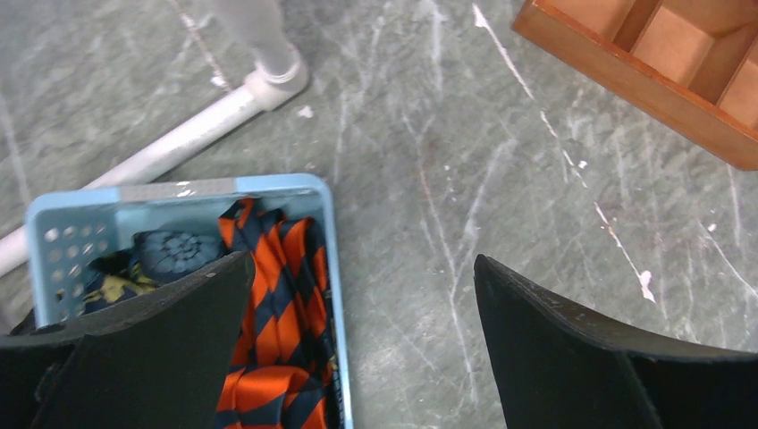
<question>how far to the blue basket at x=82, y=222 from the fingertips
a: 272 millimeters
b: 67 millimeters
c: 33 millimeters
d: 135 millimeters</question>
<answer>a</answer>
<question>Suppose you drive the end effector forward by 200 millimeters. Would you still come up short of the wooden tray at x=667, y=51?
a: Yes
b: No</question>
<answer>a</answer>
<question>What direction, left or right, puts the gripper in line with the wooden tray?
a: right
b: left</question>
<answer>a</answer>
